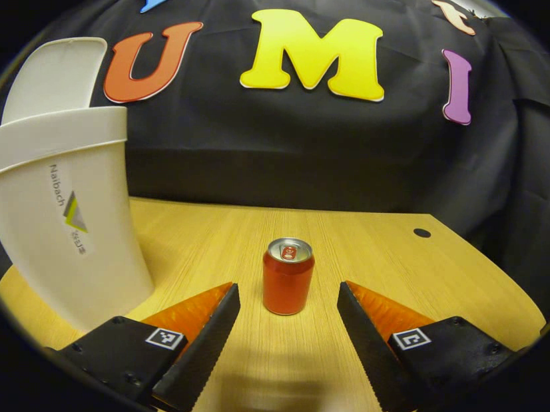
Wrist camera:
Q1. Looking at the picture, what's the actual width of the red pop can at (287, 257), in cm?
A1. 5.2 cm

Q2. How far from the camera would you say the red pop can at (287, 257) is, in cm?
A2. 20.9 cm

